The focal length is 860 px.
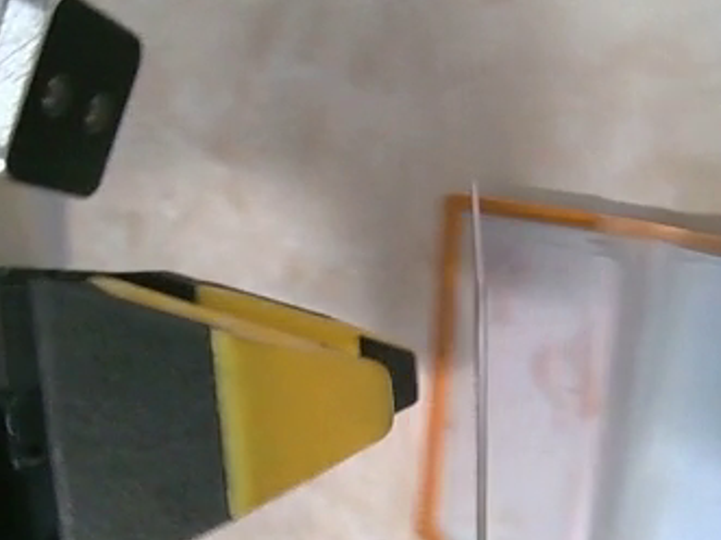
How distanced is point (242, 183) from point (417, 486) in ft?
0.551

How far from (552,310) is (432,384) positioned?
6.8 cm

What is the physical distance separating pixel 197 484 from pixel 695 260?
10.5 centimetres

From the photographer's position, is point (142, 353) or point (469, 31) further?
point (469, 31)

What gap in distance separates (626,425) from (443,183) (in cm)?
10.1

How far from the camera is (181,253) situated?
44.8 cm

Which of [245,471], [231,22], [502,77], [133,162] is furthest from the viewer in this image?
[133,162]

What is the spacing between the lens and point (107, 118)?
22.7 centimetres

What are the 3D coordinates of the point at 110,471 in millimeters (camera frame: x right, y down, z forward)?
(-45, 37, 160)

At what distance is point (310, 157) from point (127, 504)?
18.7cm

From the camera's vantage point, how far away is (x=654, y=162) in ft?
0.603

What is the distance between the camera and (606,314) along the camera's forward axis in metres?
0.181

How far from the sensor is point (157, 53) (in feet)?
1.527

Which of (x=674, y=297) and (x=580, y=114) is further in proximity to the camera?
(x=580, y=114)

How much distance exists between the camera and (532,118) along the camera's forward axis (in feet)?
0.715

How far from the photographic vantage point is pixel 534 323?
0.203 meters

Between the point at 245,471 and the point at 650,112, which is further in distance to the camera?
the point at 650,112

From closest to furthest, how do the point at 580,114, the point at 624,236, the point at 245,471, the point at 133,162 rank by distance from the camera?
the point at 245,471
the point at 624,236
the point at 580,114
the point at 133,162

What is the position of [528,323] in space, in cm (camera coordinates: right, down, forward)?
(4.1, 1.3, 20.5)

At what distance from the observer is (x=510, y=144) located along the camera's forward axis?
226mm

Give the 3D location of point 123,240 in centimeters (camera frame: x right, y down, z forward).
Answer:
(-13.8, -1.6, 53.5)

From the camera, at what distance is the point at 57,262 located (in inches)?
27.14

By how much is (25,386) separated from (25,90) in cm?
6.6
